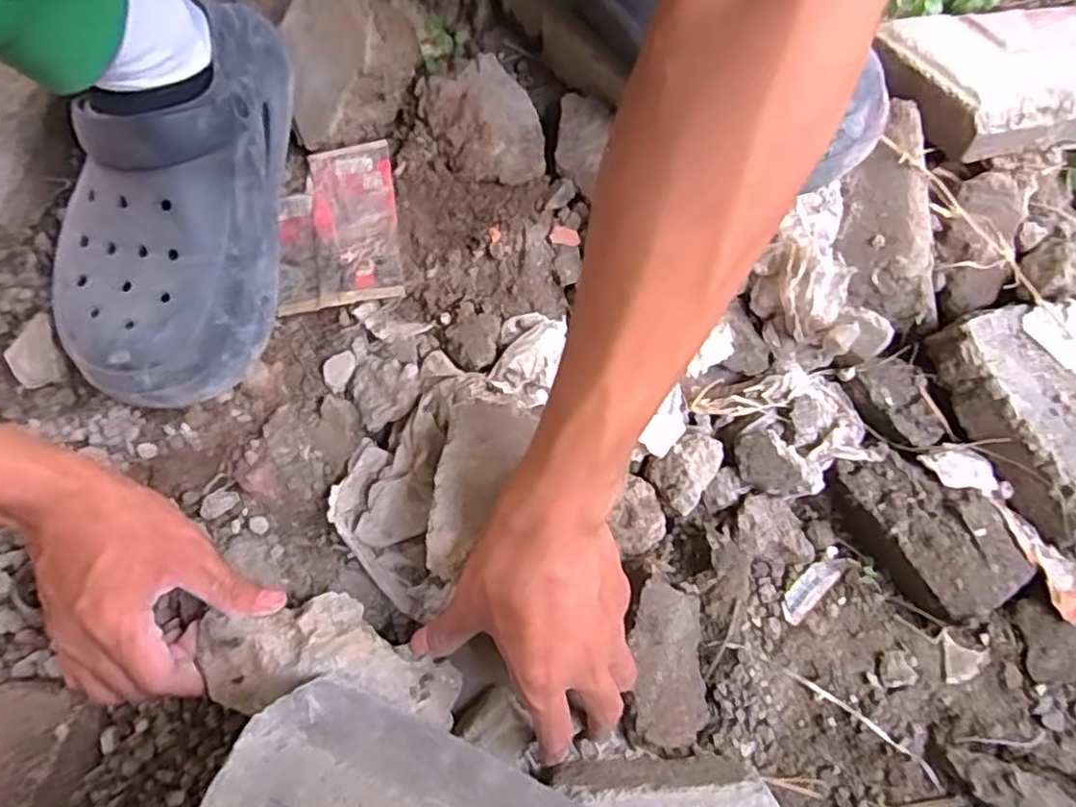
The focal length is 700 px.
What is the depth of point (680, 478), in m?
0.441
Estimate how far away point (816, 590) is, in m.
0.444
